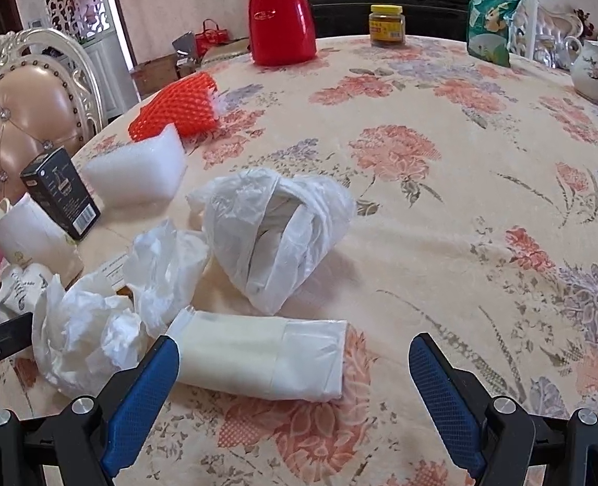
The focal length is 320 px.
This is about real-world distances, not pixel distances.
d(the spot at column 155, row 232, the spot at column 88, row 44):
334.3 cm
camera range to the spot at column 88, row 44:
213.9 cm
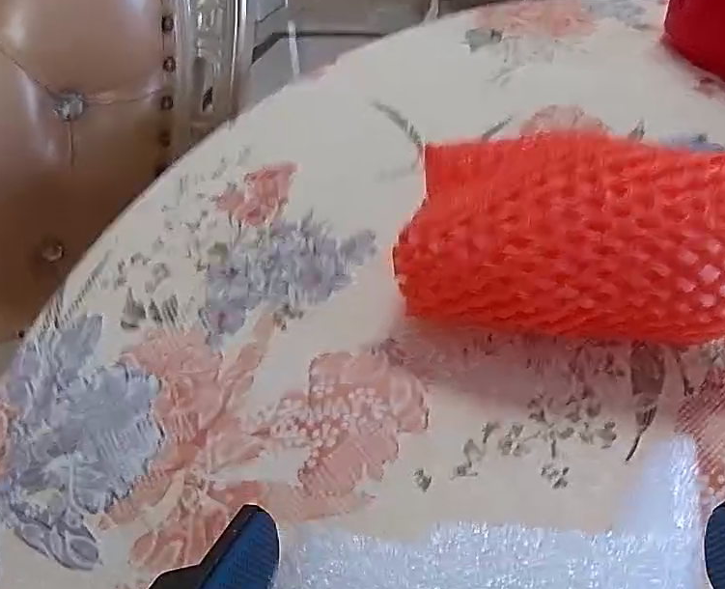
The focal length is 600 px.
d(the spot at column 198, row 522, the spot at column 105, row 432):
5.5 cm
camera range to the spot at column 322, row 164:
30.5 cm
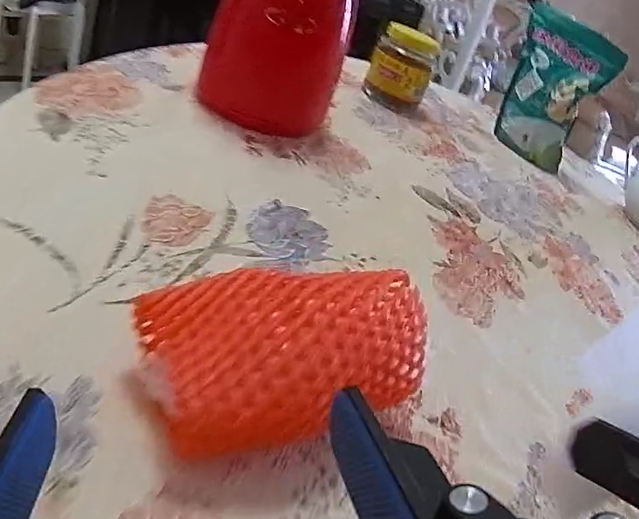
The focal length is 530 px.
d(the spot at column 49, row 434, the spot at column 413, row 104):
69.0 cm
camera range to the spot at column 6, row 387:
19.3 cm
